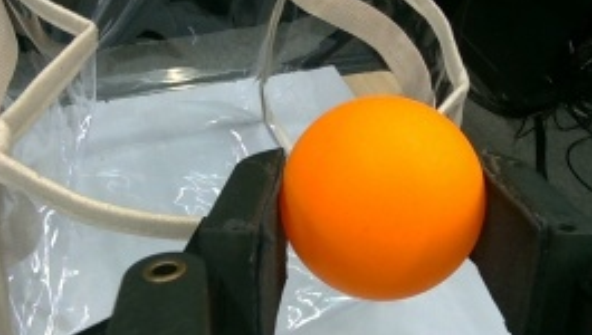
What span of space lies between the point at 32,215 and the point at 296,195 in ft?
0.482

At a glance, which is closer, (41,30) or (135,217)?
(135,217)

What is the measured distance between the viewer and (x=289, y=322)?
357 mm

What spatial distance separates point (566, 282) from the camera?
0.068m

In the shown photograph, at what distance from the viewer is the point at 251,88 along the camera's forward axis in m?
0.503

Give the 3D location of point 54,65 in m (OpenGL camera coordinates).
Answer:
(-0.091, 0.039, -0.193)

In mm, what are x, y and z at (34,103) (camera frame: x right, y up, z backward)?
(-92, 23, -181)

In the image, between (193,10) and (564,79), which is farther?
(564,79)

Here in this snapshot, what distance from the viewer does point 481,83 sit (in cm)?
163.6

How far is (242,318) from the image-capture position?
0.074 meters

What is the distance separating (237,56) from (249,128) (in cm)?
7.4

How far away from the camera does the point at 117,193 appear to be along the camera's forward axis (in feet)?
1.315

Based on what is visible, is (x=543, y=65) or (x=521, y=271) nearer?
(x=521, y=271)

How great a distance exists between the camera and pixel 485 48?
5.131 feet

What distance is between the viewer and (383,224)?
82mm

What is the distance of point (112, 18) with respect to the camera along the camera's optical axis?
1.084ft

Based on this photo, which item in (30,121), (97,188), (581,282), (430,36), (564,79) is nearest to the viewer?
(581,282)

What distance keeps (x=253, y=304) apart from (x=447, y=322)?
34.6cm

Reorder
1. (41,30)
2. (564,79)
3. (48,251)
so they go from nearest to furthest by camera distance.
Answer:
(41,30), (48,251), (564,79)

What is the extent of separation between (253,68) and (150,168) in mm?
124

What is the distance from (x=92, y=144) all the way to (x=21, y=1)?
0.207 meters

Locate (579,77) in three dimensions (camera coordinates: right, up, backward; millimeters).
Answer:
(993, 317, -1609)

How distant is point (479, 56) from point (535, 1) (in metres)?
0.278
